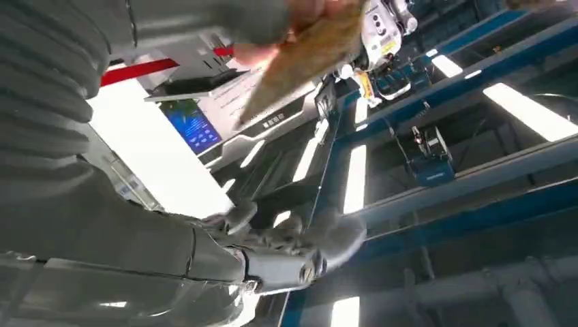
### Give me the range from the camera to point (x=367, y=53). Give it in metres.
1.814 m.

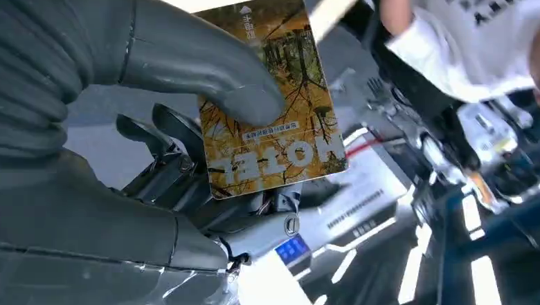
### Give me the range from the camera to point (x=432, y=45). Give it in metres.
0.680 m.

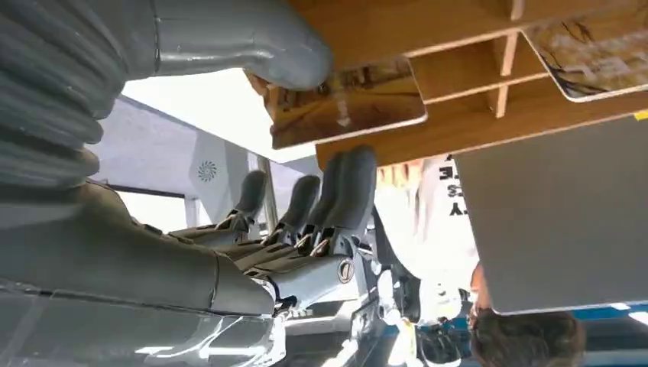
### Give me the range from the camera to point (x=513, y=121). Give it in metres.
0.155 m.

